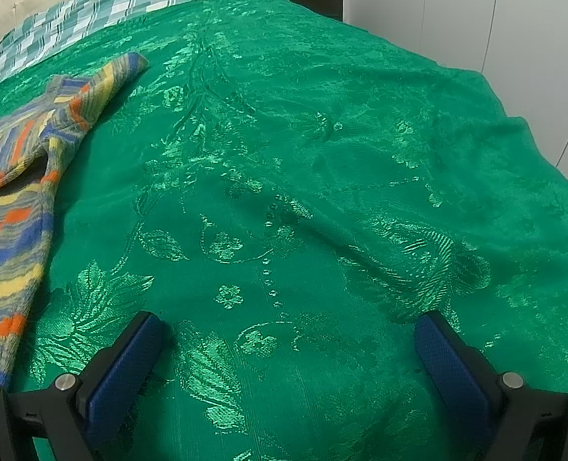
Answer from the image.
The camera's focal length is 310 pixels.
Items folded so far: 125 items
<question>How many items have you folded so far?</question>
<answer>I have folded 125 items so far.</answer>
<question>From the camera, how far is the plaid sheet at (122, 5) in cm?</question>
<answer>83.9 centimeters.</answer>
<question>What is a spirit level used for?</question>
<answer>A spirit level is used to check whether a surface is perfectly horizontal or vertical.</answer>
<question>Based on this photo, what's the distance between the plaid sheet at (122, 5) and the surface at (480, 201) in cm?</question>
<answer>133.6 centimeters.</answer>
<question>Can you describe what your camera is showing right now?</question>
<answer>A shiny green cloth with a floral pattern is spread out beneath two gripper fingers, with a striped multicoloured fabric item on the left.</answer>
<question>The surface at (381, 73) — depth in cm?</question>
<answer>20.0 centimeters.</answer>
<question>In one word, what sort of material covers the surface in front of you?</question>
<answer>Fabric</answer>
